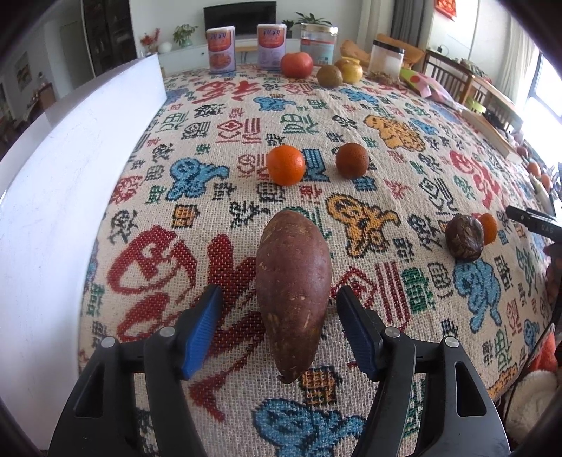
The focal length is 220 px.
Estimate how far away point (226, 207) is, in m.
0.163
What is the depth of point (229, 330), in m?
0.113
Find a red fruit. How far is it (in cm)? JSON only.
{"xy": [295, 64], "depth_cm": 33.0}
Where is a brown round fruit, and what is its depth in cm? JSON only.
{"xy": [328, 75], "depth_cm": 30.8}
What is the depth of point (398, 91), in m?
0.387
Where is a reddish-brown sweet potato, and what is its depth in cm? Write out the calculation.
Position in the image: (293, 264)
Edges: (257, 296), (328, 296)
Apparent size = 328 − 257 = 71 px
Physical size ≈ 3.3 cm
Depth = focal length × physical size / apparent size = 220 × 3.3 / 71 = 10.2 cm
